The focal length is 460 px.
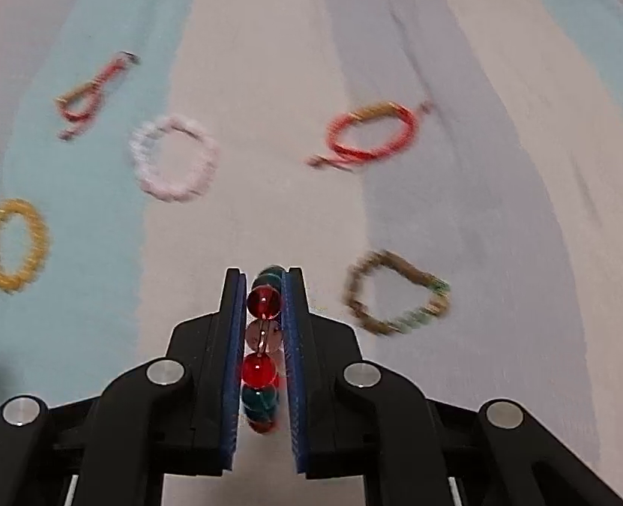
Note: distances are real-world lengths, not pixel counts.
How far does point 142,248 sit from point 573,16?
541 mm

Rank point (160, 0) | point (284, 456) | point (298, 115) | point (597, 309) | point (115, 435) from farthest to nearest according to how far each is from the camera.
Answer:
point (160, 0), point (298, 115), point (597, 309), point (284, 456), point (115, 435)

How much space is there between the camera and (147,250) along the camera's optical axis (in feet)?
0.95

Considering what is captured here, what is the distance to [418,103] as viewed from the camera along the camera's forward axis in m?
0.36

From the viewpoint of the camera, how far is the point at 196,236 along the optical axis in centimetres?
29.6

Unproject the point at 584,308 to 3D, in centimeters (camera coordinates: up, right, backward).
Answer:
(-4.6, 19.0, -28.2)

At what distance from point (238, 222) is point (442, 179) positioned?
14.9cm

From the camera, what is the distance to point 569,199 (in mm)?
320

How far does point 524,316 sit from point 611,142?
0.20 metres

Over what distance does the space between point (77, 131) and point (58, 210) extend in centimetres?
7.6

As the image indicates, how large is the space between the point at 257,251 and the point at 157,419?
227 mm

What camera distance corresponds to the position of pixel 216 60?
14.89 inches

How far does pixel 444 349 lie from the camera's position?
0.893ft

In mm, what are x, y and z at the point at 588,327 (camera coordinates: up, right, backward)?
(-59, 190, -276)

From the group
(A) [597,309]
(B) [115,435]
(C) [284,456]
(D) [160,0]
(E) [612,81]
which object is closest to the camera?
(B) [115,435]

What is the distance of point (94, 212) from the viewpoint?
0.984 ft

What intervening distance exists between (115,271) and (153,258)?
1.05 inches

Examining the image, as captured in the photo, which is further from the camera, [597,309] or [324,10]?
[324,10]

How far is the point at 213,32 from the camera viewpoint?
1.315 feet

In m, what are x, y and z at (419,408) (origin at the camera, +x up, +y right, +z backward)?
(-0.025, 0.017, -0.070)

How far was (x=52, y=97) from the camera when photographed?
35.2cm

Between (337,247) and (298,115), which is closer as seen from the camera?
(337,247)

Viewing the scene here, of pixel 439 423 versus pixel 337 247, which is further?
pixel 337 247
